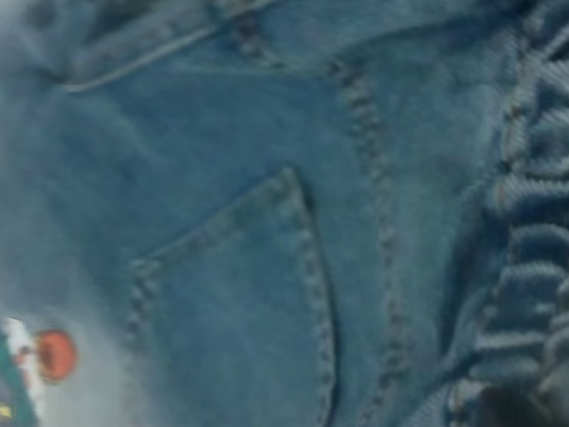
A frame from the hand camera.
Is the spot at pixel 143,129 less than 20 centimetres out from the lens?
No
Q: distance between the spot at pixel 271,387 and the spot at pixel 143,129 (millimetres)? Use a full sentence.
Going straight from the spot at pixel 271,387 to the spot at pixel 143,129 covers 108 millimetres.
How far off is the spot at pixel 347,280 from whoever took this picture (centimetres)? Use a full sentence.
In this image, the depth of the spot at pixel 347,280 is roughly 23.5 centimetres.
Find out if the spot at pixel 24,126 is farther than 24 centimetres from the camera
Yes
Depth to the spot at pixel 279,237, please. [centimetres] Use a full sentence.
The distance from the camera to the spot at pixel 279,237 is 25.1 centimetres.
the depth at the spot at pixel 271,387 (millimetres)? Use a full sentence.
From where the picture was taken, the spot at pixel 271,387 is about 261 millimetres away.
